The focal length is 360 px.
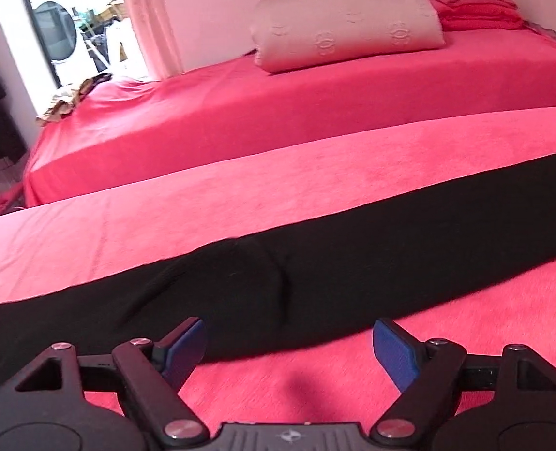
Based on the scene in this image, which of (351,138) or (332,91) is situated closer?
(351,138)

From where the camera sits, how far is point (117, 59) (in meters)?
3.113

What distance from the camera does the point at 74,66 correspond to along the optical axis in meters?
2.101

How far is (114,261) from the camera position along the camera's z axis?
1.198 ft

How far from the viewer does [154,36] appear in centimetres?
138.5

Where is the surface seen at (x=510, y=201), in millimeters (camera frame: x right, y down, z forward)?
(174, -19, 233)

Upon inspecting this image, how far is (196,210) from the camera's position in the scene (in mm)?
389

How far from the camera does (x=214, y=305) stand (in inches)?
9.96

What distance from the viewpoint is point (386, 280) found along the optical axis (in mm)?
221

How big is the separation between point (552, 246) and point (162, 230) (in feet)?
1.182

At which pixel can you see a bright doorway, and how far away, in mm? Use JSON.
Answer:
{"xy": [64, 9], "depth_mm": 1962}

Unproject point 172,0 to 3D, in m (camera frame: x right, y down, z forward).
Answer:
(-0.452, -0.953, 1.272)

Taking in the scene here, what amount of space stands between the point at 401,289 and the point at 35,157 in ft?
4.331

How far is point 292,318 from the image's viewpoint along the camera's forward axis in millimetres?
222

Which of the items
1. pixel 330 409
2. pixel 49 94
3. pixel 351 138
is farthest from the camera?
pixel 49 94

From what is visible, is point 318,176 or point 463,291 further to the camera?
point 318,176

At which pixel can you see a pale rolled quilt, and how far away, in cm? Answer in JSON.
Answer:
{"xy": [349, 24], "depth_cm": 77.0}

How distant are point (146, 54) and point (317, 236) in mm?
1550

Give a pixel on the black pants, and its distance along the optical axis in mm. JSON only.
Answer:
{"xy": [291, 270], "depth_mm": 252}

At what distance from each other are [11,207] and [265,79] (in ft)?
5.916
